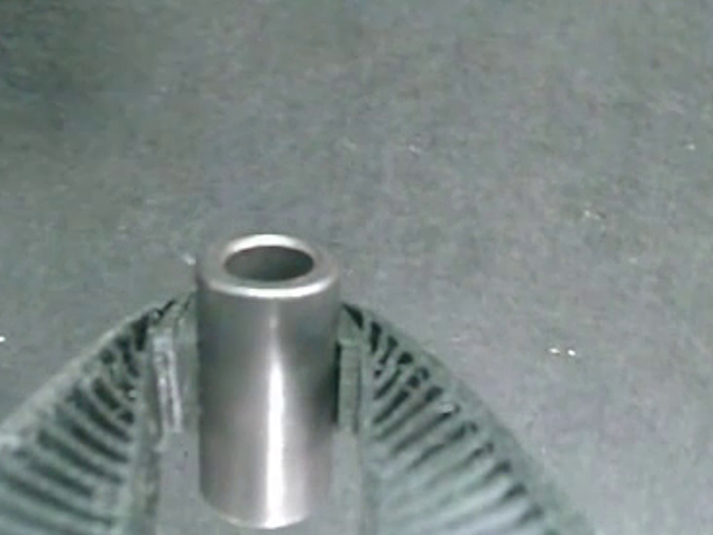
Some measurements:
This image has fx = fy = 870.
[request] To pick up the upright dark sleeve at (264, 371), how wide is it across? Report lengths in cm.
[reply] 2.0 cm
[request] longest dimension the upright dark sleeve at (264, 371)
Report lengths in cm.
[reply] 4.3 cm
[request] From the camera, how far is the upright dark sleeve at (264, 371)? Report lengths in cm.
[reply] 11.9 cm
